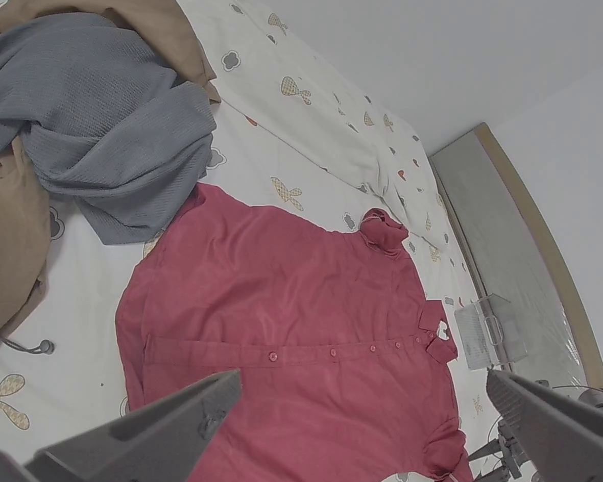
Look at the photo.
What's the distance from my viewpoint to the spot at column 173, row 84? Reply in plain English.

Approximately 28.8 centimeters.

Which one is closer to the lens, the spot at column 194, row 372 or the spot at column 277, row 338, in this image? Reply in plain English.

The spot at column 194, row 372, I think.

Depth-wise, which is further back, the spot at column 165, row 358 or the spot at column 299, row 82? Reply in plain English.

That would be the spot at column 299, row 82.

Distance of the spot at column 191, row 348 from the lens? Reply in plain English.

Roughly 27.9 centimeters.

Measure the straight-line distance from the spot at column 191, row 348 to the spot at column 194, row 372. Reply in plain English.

Roughly 2.6 centimeters in a straight line.

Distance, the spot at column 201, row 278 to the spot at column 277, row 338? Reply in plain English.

Just about 12.8 centimeters.

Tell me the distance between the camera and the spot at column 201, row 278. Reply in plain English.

Close to 31.8 centimeters.

